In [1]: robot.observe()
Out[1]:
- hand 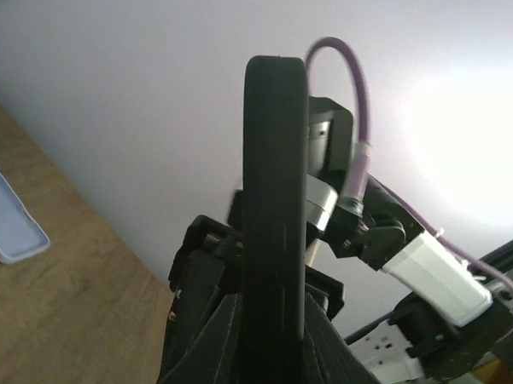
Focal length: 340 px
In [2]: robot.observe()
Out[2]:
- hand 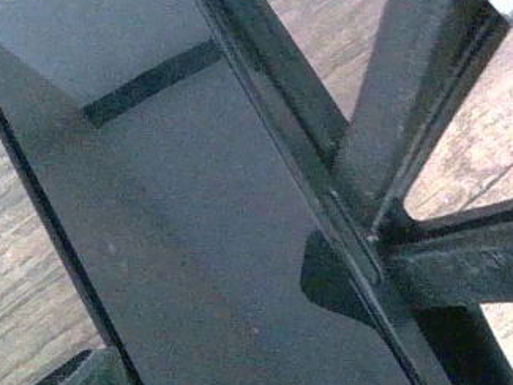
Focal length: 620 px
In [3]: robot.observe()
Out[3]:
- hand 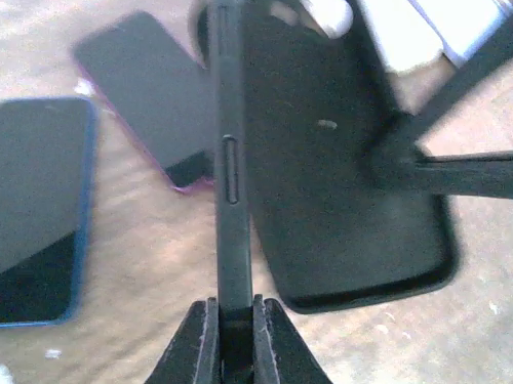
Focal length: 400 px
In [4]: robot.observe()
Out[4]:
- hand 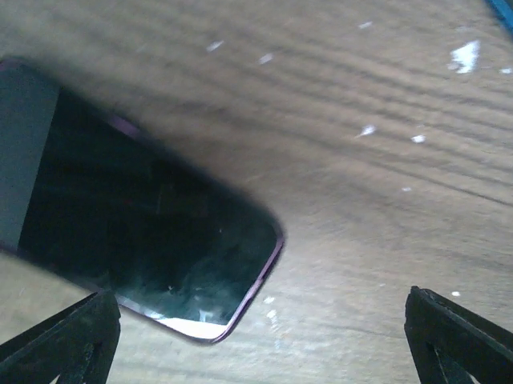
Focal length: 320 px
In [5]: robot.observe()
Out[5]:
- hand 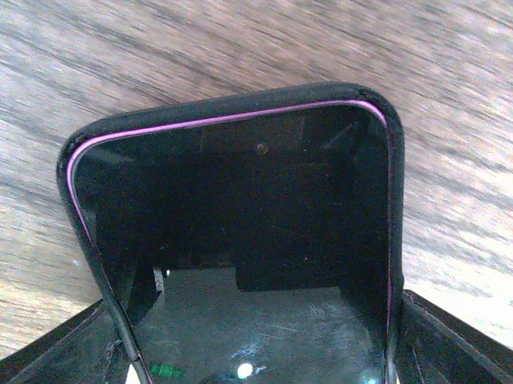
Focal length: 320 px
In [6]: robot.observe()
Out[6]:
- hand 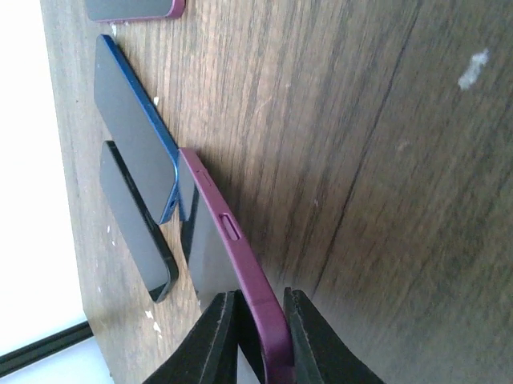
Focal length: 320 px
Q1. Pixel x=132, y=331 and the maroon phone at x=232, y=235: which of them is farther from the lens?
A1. That's pixel x=132, y=331.

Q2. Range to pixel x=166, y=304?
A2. It's about 28.2 centimetres away.

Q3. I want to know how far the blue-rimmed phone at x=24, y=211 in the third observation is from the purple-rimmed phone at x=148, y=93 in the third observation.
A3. I'd say 11.1 centimetres.

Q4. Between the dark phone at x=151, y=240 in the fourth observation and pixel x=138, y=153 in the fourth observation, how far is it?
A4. I get 4.3 centimetres.

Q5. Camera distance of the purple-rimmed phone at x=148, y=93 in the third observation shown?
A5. Its depth is about 27.6 centimetres.

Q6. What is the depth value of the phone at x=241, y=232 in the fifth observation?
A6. It's about 7.5 centimetres away.

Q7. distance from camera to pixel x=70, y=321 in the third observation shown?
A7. 22.1 centimetres or so.

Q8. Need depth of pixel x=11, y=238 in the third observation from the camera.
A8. Close to 22.8 centimetres.

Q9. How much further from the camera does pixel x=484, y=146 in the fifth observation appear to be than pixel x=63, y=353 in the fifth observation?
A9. That's about 2.2 centimetres.

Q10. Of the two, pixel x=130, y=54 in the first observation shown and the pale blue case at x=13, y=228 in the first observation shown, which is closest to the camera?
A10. The pale blue case at x=13, y=228 in the first observation shown, I think.

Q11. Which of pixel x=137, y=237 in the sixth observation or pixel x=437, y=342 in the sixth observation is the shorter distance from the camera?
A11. Looks like pixel x=437, y=342 in the sixth observation.

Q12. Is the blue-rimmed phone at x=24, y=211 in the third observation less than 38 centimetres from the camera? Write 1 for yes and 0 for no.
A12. 1

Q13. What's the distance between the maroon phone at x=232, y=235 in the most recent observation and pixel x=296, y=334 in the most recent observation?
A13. It comes to 4.2 centimetres.

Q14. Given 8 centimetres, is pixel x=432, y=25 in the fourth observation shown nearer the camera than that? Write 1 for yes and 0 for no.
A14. 0

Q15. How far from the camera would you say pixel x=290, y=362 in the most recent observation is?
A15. Looks like 7.1 centimetres.

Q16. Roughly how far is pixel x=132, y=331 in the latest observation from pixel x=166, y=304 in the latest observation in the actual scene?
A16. Around 16.0 centimetres, point to point.

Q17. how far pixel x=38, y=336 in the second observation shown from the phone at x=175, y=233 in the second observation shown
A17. Estimated: 9.0 centimetres.

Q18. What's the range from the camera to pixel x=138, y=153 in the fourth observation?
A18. I'd estimate 15.2 centimetres.

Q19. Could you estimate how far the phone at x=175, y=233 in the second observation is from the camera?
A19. Depth: 12.8 centimetres.

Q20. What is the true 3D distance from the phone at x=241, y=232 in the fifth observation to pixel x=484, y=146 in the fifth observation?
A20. ~6.9 centimetres

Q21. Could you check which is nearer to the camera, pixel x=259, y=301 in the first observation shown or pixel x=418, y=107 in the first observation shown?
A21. Pixel x=259, y=301 in the first observation shown is closer.

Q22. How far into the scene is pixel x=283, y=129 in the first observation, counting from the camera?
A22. Looks like 6.4 centimetres.

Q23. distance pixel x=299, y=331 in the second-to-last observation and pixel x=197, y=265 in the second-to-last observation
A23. It comes to 3.4 centimetres.

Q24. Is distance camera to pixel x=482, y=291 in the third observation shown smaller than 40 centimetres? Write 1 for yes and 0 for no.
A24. 1

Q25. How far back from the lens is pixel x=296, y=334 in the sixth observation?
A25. Around 6.9 centimetres.

